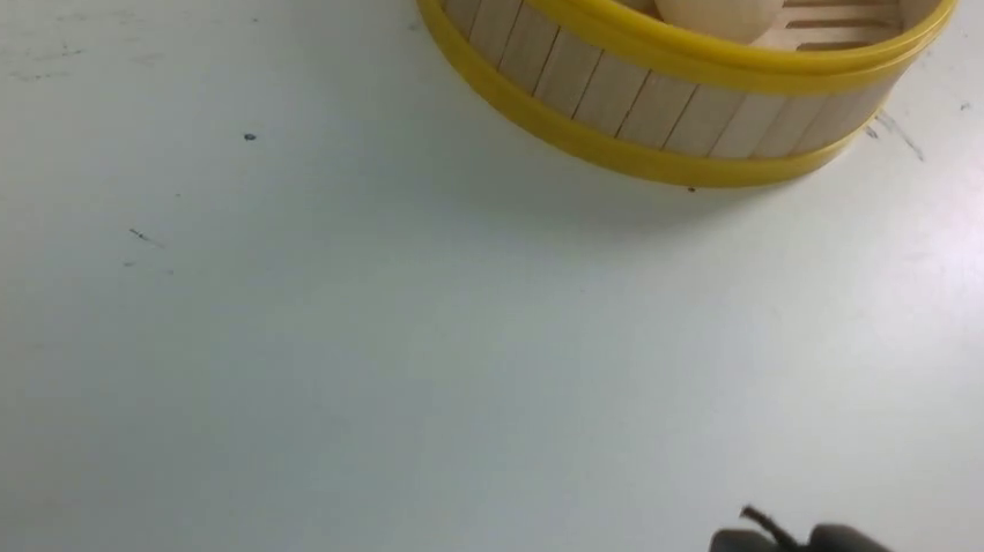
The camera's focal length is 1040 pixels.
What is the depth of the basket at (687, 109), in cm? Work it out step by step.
Actual span ≈ 18.3 cm
Edge pixels: (442, 51), (920, 51)
Apparent span = 920 - 442 = 478 px
Distance = focal length · actual span / apparent span = 1040 · 18.3 / 478 = 39.8 cm
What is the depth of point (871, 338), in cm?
39.8
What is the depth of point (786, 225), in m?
0.422
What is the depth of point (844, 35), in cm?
44.3
